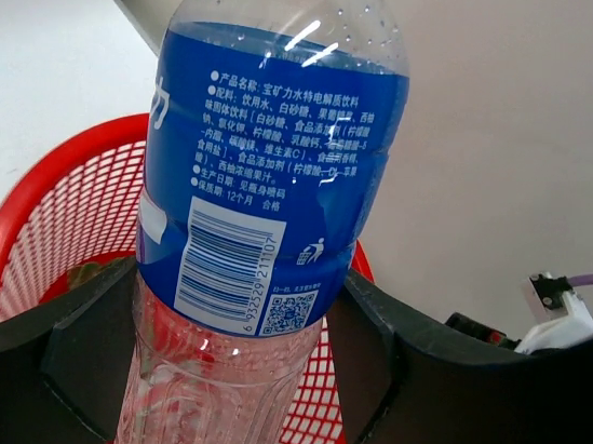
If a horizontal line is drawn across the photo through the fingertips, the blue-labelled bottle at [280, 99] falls above it.
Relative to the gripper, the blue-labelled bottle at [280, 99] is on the right.
